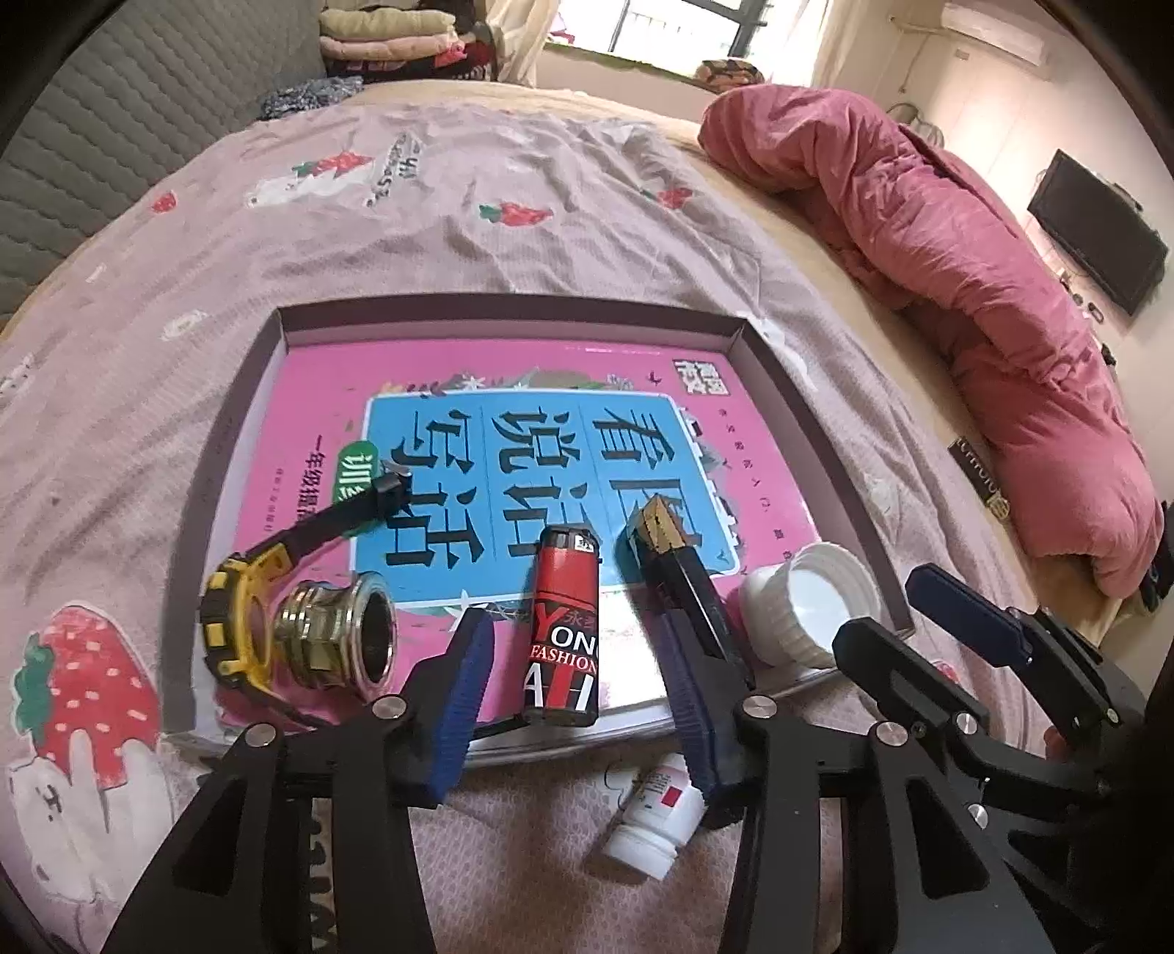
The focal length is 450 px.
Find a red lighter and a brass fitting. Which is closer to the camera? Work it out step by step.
Red lighter: pixel (566, 624), depth ≈ 14.3 cm
Brass fitting: pixel (338, 632), depth ≈ 11.1 cm
Depths: 11.1 < 14.3
Closer to the camera: brass fitting
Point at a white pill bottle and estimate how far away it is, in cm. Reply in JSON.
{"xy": [654, 815], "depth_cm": 12.6}
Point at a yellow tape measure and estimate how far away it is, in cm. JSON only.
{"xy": [235, 617], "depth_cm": 10.4}
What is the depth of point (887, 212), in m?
0.467
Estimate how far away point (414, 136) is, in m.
0.446
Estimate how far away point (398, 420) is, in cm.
20.5
